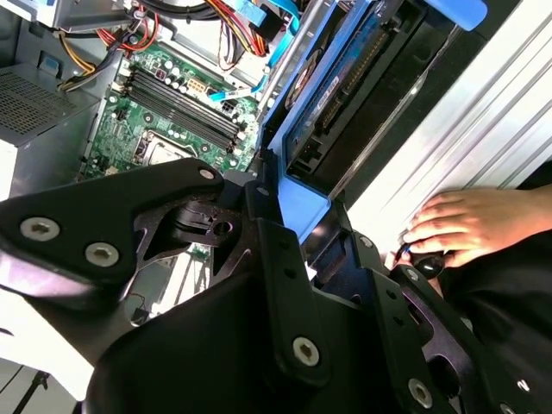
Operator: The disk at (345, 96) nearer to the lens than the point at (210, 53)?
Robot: yep
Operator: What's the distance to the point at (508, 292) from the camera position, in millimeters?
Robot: 592 mm
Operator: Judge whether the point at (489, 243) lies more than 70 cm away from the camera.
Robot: nope
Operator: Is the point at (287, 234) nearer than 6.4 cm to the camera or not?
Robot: nope
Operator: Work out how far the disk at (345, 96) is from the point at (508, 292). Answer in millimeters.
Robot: 628 mm
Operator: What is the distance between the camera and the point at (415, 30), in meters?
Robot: 0.119 m
